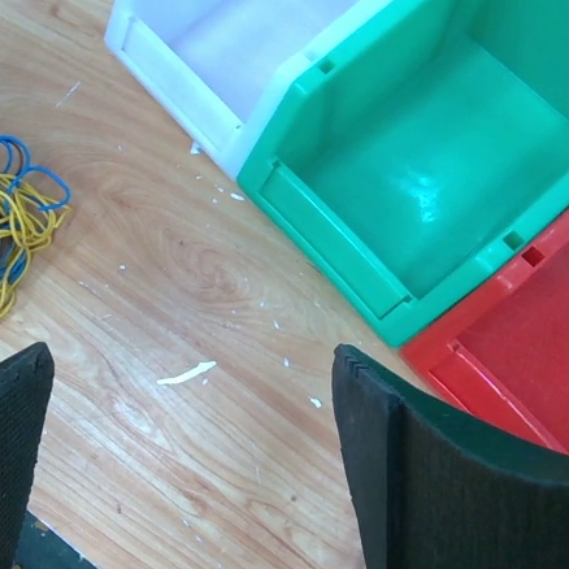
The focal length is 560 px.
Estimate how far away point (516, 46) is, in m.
0.31
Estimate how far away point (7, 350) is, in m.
0.33
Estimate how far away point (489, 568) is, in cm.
6.6
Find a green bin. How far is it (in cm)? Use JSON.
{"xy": [474, 107], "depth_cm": 32.1}
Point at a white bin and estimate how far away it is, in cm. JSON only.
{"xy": [214, 39], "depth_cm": 35.2}
